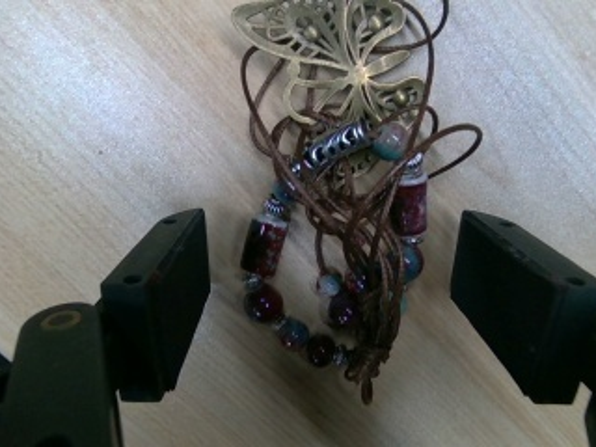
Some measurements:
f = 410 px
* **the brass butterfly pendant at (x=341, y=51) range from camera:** 9.4cm
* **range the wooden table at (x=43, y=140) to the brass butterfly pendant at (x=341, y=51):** 7.9cm
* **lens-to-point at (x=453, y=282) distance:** 10.5cm
